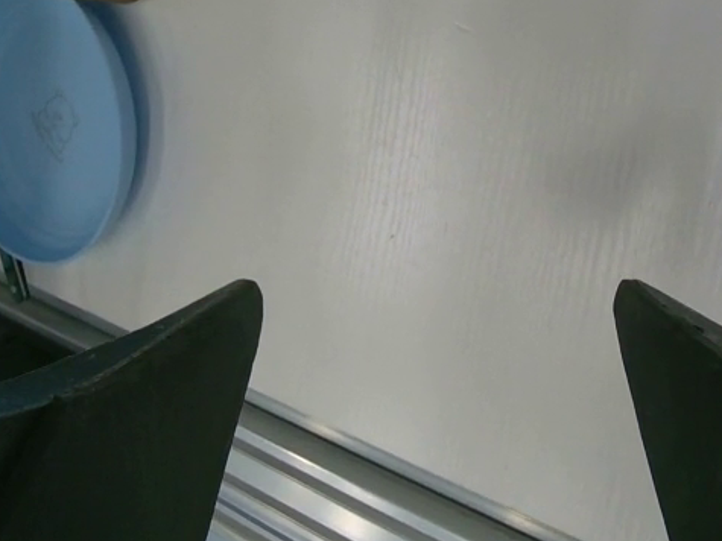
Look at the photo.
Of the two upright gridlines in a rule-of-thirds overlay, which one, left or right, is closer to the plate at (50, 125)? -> Left.
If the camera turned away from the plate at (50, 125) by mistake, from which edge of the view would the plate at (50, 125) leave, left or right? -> Left.
